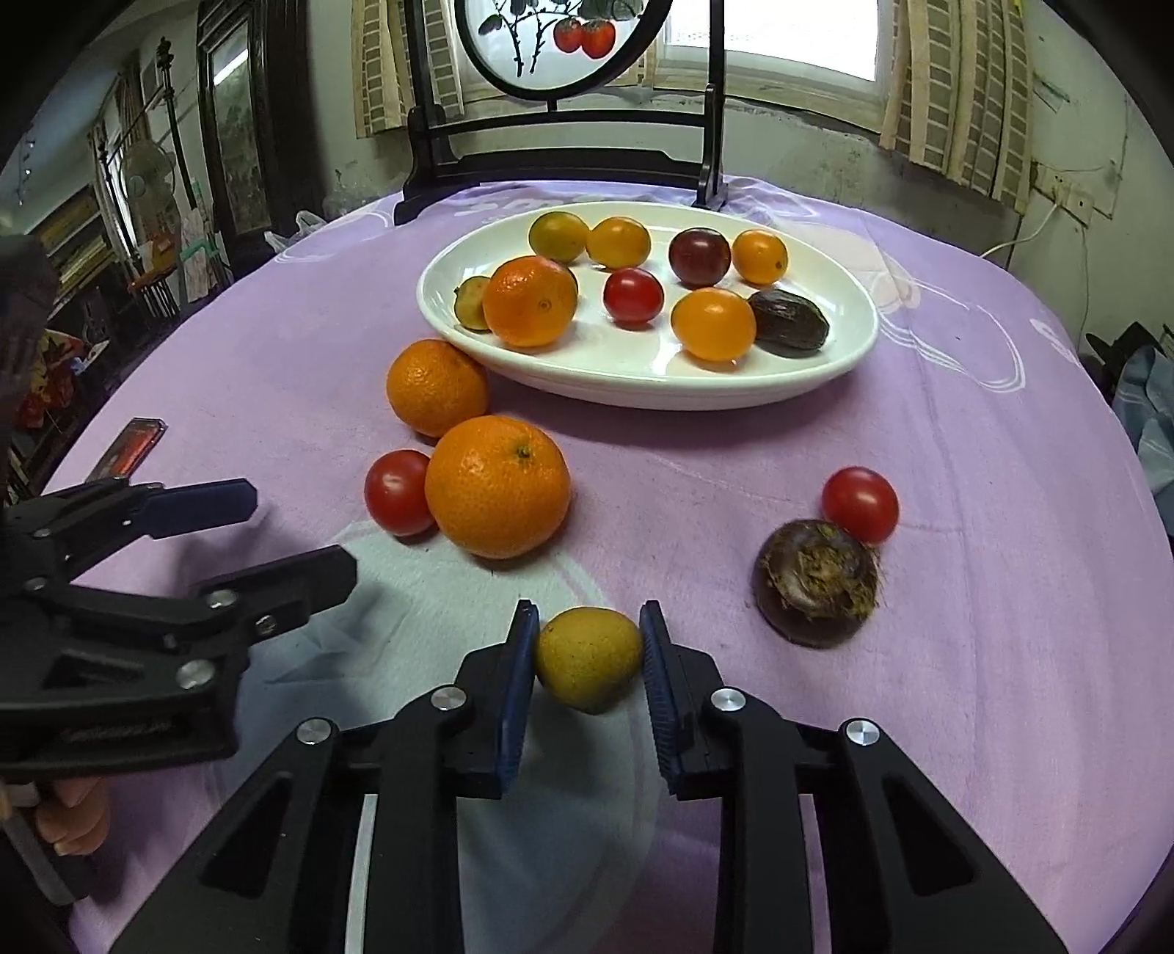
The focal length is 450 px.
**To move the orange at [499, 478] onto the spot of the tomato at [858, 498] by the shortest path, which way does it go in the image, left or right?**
right

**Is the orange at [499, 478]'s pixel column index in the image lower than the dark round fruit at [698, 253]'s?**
yes

